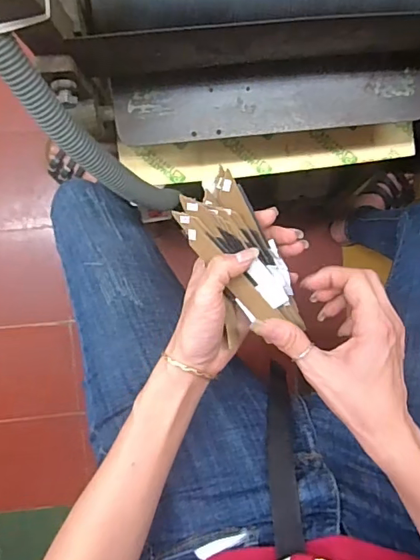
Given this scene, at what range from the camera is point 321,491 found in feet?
1.336

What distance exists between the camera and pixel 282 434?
44.9cm

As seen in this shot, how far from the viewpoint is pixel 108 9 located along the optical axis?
0.370 metres

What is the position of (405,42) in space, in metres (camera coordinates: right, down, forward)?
(0.174, -0.212, 0.413)

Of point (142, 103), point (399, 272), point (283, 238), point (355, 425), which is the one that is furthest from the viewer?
point (399, 272)

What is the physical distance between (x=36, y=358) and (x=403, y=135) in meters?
0.856

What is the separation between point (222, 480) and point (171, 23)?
0.384m

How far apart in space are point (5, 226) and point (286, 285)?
2.680 feet

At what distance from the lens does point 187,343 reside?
0.363 m

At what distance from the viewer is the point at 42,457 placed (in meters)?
1.077

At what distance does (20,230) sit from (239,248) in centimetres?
78.1

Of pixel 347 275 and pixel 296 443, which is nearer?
pixel 347 275

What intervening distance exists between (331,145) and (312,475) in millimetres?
343

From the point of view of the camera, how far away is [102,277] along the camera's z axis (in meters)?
0.522

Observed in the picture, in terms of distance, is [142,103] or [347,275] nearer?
[347,275]

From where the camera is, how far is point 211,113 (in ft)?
1.467

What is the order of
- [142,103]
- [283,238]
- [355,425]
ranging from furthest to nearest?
1. [142,103]
2. [283,238]
3. [355,425]

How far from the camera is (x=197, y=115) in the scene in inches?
17.57

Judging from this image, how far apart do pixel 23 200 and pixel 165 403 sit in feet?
2.565

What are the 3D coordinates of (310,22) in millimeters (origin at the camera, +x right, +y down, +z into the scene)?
(84, -213, 387)

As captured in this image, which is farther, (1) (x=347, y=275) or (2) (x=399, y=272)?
(2) (x=399, y=272)

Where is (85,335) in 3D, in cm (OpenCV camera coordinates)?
(-13.1, 5.8, 52.6)

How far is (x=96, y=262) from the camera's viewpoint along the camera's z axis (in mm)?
529
